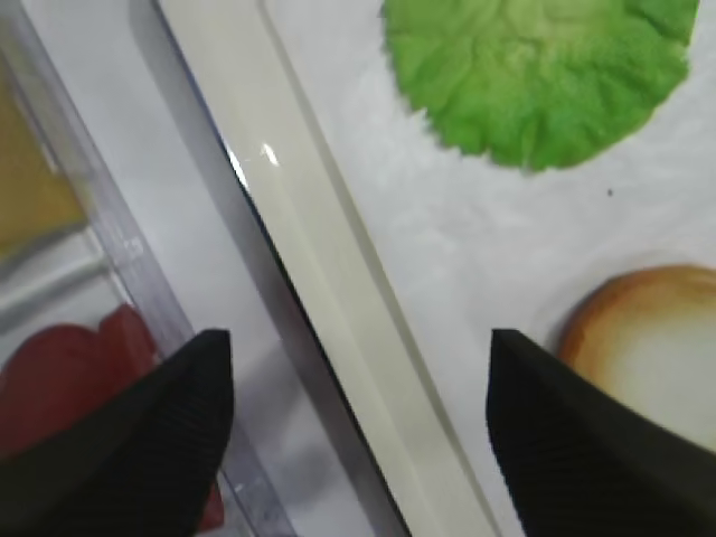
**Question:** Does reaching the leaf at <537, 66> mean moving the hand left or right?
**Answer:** Right.

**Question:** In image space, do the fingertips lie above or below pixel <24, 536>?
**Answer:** Above.

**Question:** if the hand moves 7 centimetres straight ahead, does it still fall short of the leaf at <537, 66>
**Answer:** Yes.

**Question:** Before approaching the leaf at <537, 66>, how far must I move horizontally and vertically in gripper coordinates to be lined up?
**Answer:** 6.8 centimetres to the right, 5.6 centimetres up.

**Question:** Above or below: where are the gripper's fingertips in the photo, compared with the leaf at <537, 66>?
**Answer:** Below.

